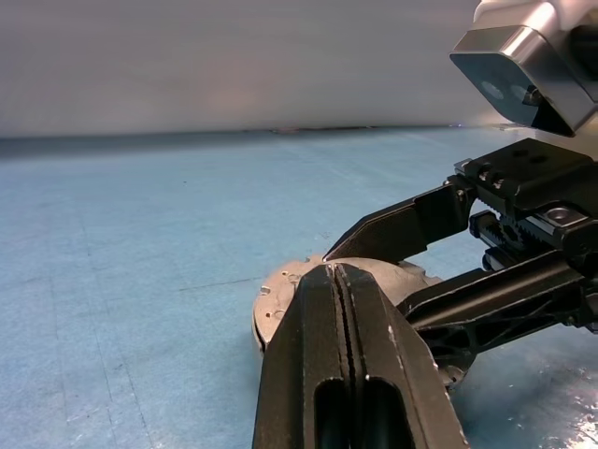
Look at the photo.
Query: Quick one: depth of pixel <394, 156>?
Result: 52 centimetres
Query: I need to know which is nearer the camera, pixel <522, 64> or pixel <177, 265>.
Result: pixel <522, 64>
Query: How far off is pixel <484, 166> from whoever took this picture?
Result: 15 centimetres
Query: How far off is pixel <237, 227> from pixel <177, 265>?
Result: 7 centimetres
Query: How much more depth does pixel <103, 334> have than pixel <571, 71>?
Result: 7 centimetres
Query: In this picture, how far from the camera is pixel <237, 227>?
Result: 29 centimetres
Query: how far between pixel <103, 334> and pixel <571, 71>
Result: 21 centimetres
